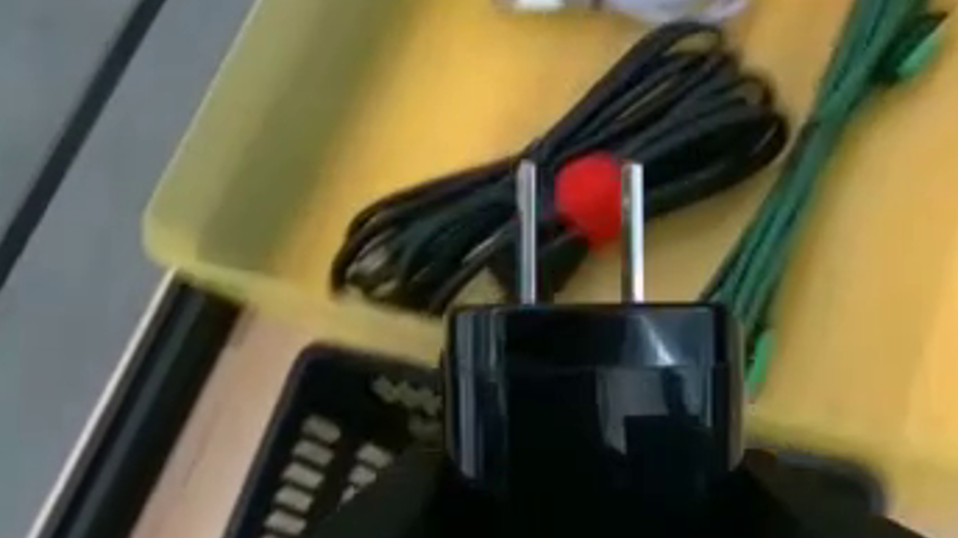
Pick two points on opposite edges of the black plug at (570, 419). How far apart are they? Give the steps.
Actual size ≈ 3.0 cm
Edges: (446, 419), (739, 419)
Apparent size = 739 - 446 = 293 px
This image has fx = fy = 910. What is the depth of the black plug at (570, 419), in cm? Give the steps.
Distance from the camera = focal length · actual size / apparent size = 910 · 3.0 / 293 = 9.3 cm
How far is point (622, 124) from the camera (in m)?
0.277
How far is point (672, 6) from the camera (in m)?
0.305
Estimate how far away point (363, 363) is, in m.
0.239
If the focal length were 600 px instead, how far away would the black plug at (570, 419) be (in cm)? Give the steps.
Distance from the camera = focal length · actual size / apparent size = 600 · 3.0 / 293 = 6.1 cm
